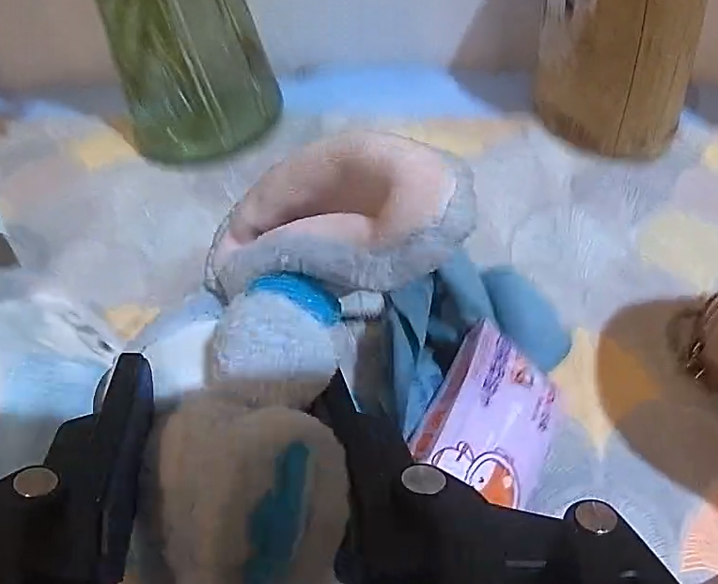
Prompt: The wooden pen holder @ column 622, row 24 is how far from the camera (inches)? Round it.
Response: ~9 inches.

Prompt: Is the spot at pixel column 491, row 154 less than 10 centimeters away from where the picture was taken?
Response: No.

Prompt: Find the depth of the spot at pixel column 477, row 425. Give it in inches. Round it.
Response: ~7 inches.

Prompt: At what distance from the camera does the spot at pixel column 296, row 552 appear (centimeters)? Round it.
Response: ~8 centimeters.

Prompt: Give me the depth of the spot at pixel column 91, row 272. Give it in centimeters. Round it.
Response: ~26 centimeters.

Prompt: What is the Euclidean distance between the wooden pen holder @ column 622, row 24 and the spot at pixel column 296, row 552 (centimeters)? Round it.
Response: ~26 centimeters.

